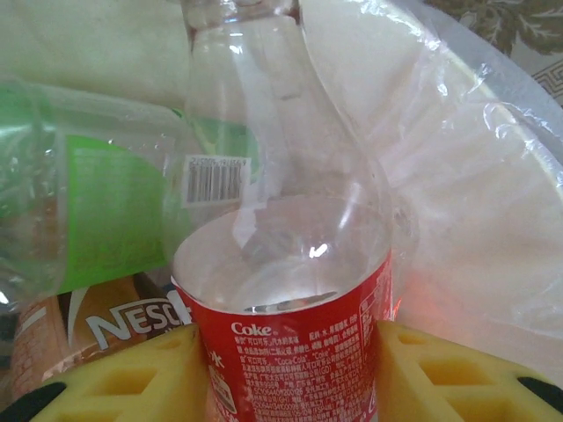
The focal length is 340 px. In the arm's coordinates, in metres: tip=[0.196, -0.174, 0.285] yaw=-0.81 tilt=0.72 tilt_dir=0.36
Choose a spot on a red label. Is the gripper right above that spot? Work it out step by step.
Red label: pixel (297, 365)
Where the gripper would land: (288, 341)
Offset right in the picture ~ -0.005 m, ignoring height (the point only appears right of the landing spot because of the viewpoint)
Offset up in the picture ~ -0.002 m
Picture right, in the arm's axes = (cos(yaw), sin(yaw)) = (cos(-0.81), sin(-0.81)) = (0.689, -0.724)
Picture up, in the arm's axes = (-sin(yaw), cos(yaw)) = (0.724, 0.689)
Move = offset right * picture right + offset up * picture up = -0.005 * (0.689, -0.724) + (-0.002) * (0.724, 0.689) = (-0.005, 0.002) m
New position = tip + move = (0.196, -0.174) + (-0.005, 0.002) = (0.191, -0.172) m
Length of the move = sqrt((-0.005)**2 + 0.002**2) = 0.005 m
Lined up (within 0.02 m)? 0.005 < 0.02, so yes
